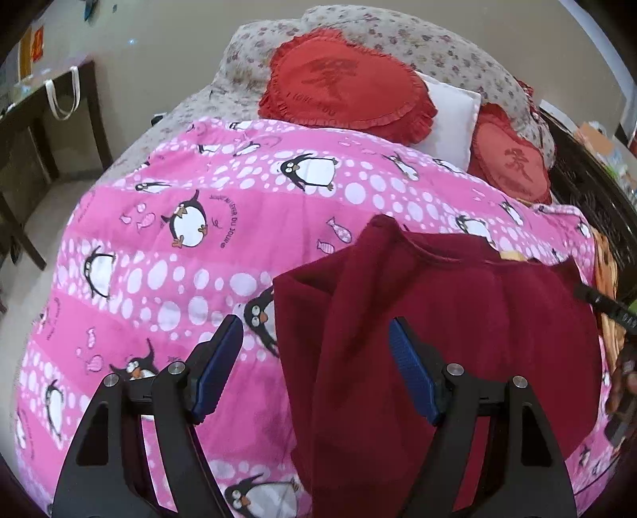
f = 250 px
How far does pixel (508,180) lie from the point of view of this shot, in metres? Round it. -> around 0.56 m
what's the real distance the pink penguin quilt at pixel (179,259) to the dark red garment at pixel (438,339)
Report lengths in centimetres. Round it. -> around 19 cm
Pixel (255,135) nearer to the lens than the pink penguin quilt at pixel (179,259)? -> no
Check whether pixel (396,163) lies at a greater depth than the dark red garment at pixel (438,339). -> yes
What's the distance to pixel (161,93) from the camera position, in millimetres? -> around 827 mm
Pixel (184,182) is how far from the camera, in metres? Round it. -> around 0.25 m
